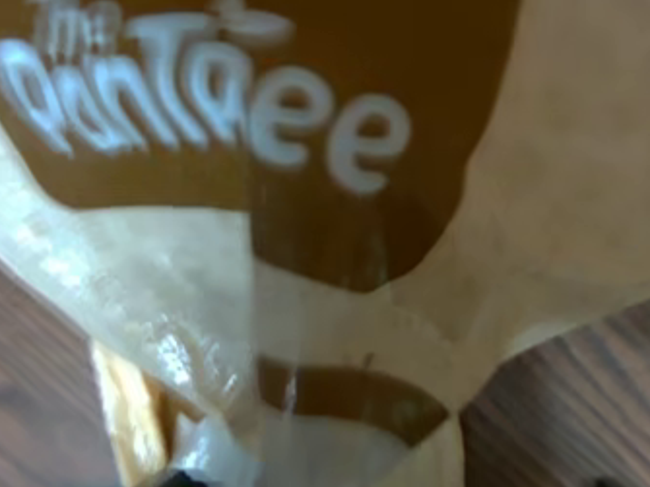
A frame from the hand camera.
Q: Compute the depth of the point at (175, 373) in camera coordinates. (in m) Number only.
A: 0.096
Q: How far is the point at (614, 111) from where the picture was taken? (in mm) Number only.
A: 69
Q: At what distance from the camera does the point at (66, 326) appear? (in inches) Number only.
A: 6.0
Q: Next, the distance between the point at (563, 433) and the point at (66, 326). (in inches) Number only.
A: 4.5
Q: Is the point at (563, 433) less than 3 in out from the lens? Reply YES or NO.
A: NO
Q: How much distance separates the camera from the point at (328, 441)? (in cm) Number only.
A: 6.5
